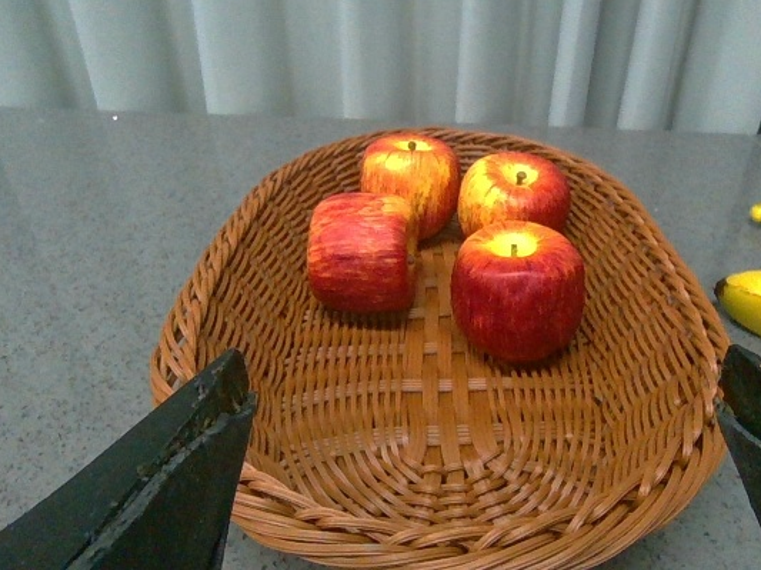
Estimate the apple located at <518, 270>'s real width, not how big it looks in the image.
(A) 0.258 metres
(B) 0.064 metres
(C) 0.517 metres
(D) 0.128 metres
B
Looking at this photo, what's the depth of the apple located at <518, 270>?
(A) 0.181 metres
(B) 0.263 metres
B
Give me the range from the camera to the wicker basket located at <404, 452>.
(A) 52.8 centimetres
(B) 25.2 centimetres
B
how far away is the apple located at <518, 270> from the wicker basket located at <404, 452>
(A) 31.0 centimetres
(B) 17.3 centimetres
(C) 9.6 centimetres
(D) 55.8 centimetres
C
